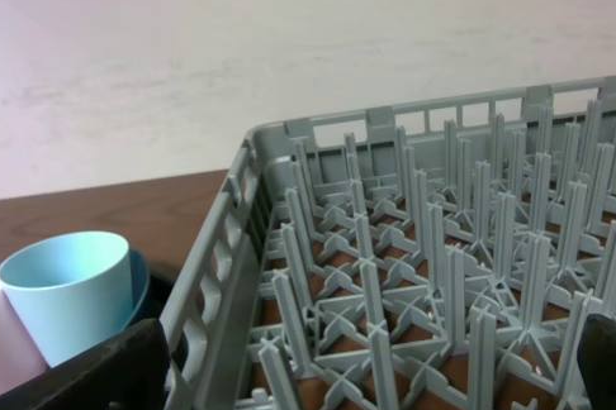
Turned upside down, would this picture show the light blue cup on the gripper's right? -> yes
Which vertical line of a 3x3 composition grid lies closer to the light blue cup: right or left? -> left
